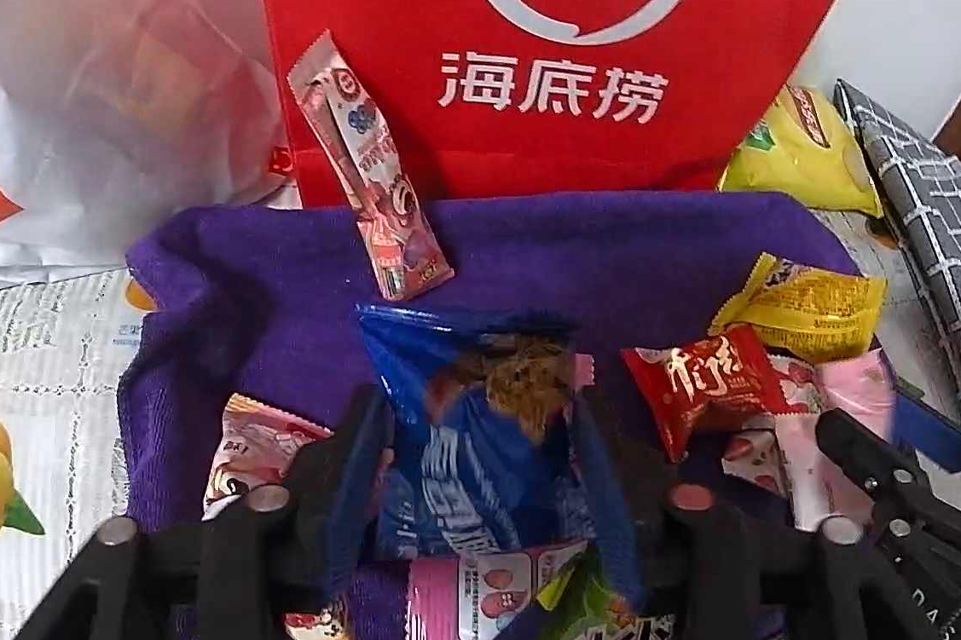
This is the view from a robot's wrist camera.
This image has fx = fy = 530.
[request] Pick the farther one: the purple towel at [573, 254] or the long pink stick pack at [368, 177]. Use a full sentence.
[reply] Comparing the purple towel at [573, 254] with the long pink stick pack at [368, 177], the object at greater depth is the purple towel.
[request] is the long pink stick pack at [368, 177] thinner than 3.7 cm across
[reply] Yep
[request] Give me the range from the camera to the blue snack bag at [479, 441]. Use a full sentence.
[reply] The range from the camera to the blue snack bag at [479, 441] is 0.11 m.
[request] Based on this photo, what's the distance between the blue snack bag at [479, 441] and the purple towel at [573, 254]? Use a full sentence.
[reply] As the crow flies, the blue snack bag at [479, 441] to the purple towel at [573, 254] is 0.16 m.
